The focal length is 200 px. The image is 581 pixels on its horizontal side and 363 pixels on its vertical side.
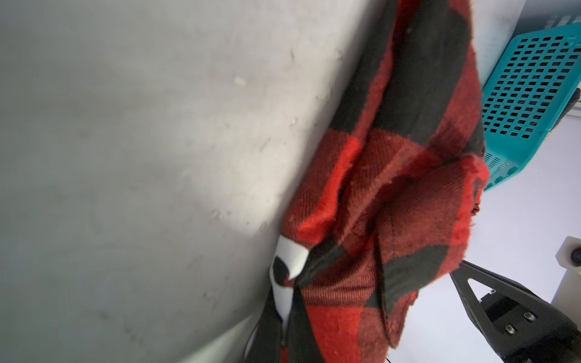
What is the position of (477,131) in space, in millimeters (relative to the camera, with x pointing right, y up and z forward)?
(74, 17, 78)

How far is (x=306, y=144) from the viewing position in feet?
0.217

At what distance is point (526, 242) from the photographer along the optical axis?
0.563m

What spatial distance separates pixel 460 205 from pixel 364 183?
0.137 ft

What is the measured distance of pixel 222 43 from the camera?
0.038m

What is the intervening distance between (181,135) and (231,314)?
0.229 ft

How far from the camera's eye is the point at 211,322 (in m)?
0.072

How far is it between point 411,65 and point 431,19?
1.1cm

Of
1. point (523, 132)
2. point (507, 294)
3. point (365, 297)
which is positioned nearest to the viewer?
point (365, 297)

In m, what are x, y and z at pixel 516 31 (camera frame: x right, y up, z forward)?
(0.433, 0.258, 0.382)

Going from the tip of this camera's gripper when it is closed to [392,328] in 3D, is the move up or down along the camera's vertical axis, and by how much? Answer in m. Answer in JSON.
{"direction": "down", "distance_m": 0.019}

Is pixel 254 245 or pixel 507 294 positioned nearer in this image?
pixel 254 245

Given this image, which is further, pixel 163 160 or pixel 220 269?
pixel 220 269

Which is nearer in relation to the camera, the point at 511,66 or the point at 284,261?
the point at 284,261

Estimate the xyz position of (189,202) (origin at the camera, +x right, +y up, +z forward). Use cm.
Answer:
(-2.2, -0.5, 4.7)

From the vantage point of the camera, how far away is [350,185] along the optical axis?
0.074 meters

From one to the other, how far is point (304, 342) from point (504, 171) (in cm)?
54.1

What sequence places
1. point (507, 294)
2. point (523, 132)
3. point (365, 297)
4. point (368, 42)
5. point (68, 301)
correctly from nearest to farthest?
point (68, 301) < point (368, 42) < point (365, 297) < point (507, 294) < point (523, 132)

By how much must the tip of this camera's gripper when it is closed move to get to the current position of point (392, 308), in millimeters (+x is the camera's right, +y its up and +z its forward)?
(50, -5, 1)

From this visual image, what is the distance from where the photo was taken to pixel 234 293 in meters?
0.075

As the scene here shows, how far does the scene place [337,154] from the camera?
0.068 metres

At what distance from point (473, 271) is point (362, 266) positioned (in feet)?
0.761

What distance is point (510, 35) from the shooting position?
1.216 feet

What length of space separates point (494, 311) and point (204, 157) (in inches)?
13.33

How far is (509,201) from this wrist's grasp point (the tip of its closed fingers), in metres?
0.809

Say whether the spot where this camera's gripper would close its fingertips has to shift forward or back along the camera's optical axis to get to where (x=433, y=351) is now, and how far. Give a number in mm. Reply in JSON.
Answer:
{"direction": "forward", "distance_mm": 577}

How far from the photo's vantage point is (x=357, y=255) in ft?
0.287
